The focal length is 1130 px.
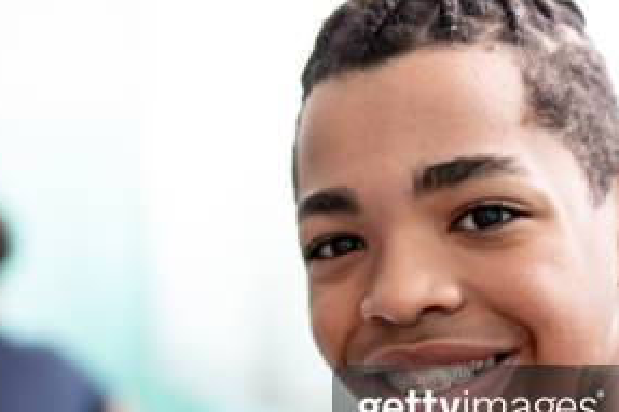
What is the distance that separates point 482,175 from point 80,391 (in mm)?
1205

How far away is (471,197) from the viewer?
0.50 m

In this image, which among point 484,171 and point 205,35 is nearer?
point 484,171

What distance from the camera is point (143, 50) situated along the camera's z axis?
9.30 feet

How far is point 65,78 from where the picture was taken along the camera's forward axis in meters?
2.86

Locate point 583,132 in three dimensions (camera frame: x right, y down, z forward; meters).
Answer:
(0.12, -0.03, 0.53)

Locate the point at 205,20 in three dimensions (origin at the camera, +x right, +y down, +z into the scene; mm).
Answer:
(-153, -272, 1676)

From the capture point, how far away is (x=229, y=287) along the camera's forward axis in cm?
211

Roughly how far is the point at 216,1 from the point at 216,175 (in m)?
0.38

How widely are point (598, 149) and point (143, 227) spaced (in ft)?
7.95

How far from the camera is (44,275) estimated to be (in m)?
2.83

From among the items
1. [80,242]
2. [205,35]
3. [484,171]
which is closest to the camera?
[484,171]

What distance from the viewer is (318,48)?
1.85 ft

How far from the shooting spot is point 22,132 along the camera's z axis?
2.82 m

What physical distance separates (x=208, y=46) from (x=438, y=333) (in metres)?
1.19

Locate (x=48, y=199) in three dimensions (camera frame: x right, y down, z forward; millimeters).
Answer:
(-663, -18, 2839)

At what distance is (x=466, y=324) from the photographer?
52 cm

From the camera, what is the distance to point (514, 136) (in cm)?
51

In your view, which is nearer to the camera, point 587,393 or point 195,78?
point 587,393

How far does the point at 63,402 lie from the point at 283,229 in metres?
0.45

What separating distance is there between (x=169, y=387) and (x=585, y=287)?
2476 millimetres

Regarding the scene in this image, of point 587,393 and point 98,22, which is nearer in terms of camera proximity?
point 587,393

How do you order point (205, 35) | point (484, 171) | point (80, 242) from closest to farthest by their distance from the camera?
point (484, 171), point (205, 35), point (80, 242)
